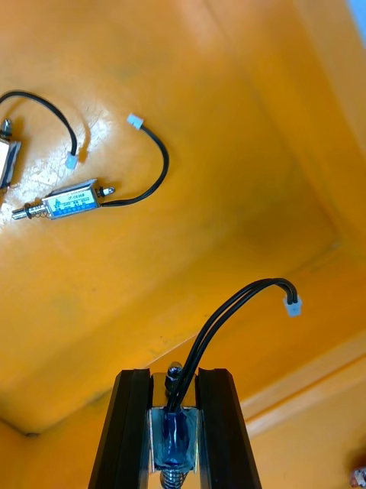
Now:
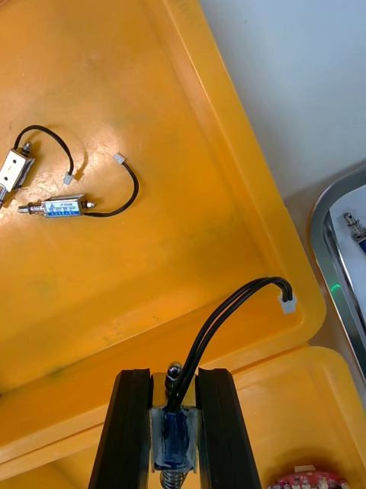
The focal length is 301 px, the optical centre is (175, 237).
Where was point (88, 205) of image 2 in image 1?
[105, 192]
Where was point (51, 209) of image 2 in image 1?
[57, 207]
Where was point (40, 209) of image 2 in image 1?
[41, 210]
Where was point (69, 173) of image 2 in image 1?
[72, 153]
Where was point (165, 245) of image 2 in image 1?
[210, 226]
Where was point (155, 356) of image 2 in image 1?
[222, 365]
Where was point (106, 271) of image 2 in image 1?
[139, 272]
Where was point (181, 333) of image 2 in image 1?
[247, 330]
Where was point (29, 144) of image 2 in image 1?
[8, 123]
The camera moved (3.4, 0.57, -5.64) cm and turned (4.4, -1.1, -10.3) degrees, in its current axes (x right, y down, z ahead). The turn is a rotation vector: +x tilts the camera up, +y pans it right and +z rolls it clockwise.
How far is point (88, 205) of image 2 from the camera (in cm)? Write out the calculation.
In image 1: (105, 192)
Lens distortion: small
Without the rotation = (105, 192) rotated by (-4.4, 1.1, 10.3) degrees = (119, 204)
Disparity in x = 119 - 88 = 31 px
Pixels from centre = 119 - 175 = -56 px
Depth = (focal length × move right - pixels from centre × move ahead) / disparity = (301 × 3.4 - (-56) × (-5.64)) / 31 = (1023.4 - 315.84) / 31 = 707.56 / 31 = 22.8 cm
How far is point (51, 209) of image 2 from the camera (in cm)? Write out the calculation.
In image 1: (57, 207)
Lens distortion: small
Without the rotation = (57, 207) rotated by (-4.4, 1.1, 10.3) degrees = (70, 210)
Disparity in x = 70 - 51 = 19 px
Pixels from centre = 70 - 175 = -105 px
Depth = (focal length × move right - pixels from centre × move ahead) / disparity = (301 × 3.4 - (-105) × (-5.64)) / 19 = (1023.4 - 592.2) / 19 = 431.2 / 19 = 22.7 cm
